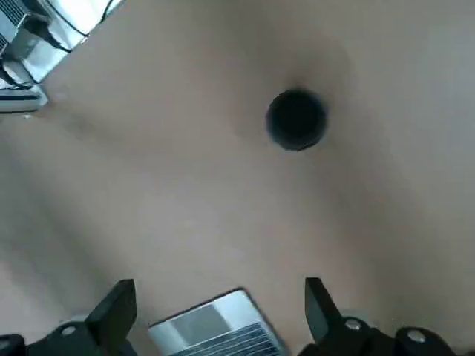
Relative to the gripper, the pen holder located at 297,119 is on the right.
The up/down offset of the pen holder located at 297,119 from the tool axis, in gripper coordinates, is 11.7 centimeters up.
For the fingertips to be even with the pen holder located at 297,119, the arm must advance 35.8 centimeters.
